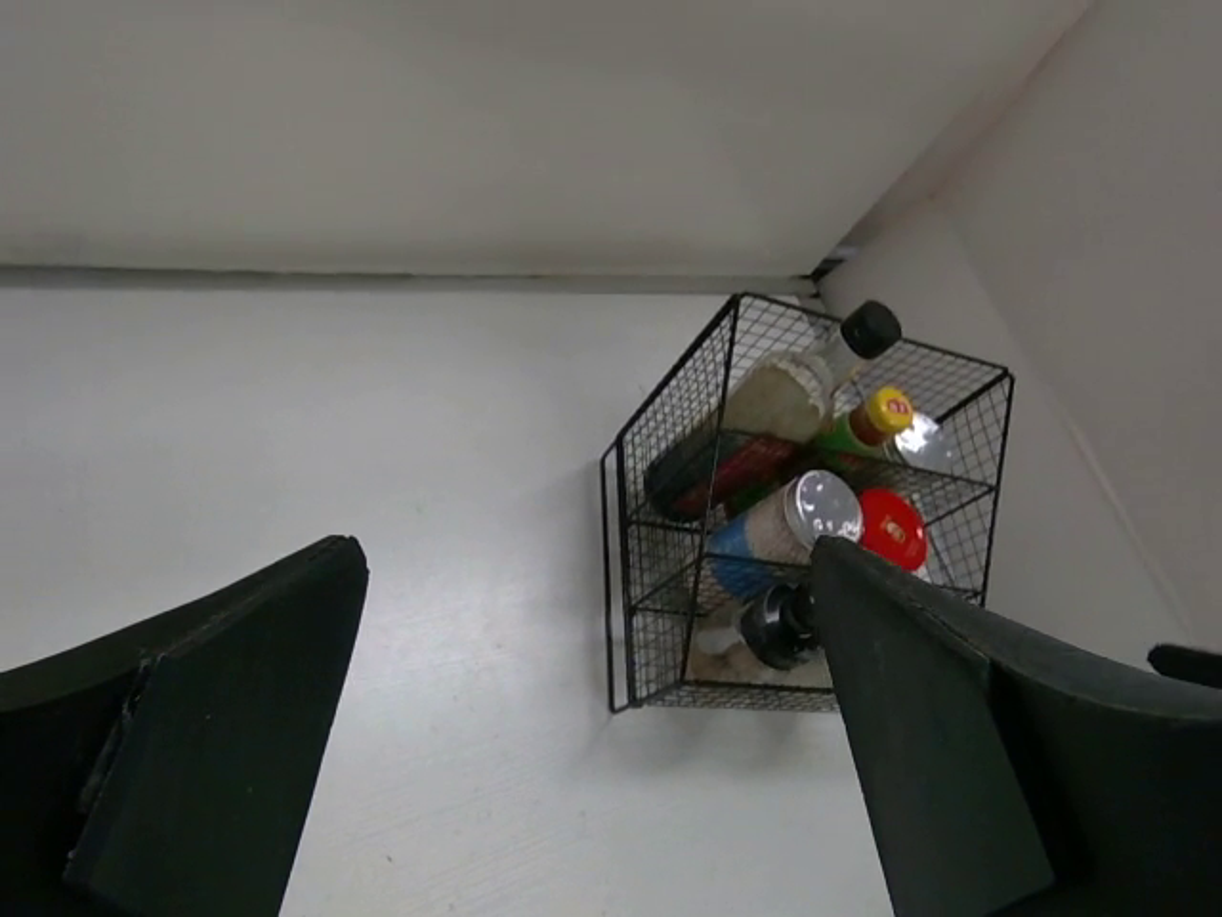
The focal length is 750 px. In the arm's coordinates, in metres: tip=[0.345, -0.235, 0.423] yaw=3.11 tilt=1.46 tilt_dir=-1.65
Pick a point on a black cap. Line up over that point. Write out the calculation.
Black cap: at (871, 329)
Where the gripper would land: (344, 814)
Gap right in the image ≈ 0.220 m
Gap up in the image ≈ 0.238 m
Image right, in the arm's axes = (cos(yaw), sin(yaw)) = (cos(3.11), sin(3.11)) = (-1.000, 0.032)
Image up, in the arm's axes = (-sin(yaw), cos(yaw)) = (-0.032, -1.000)
Move = gap right × image right + gap up × image up = 0.220 × (-1.000, 0.032) + 0.238 × (-0.032, -1.000) = (-0.228, -0.231) m
Goal = tip + move = (0.345, -0.235) + (-0.228, -0.231) = (0.117, -0.466) m
Length of the move = √((-0.228)² + (-0.231)²) = 0.325 m
Already lined up (within 0.02 m)? 0.325 ≥ 0.02, so no
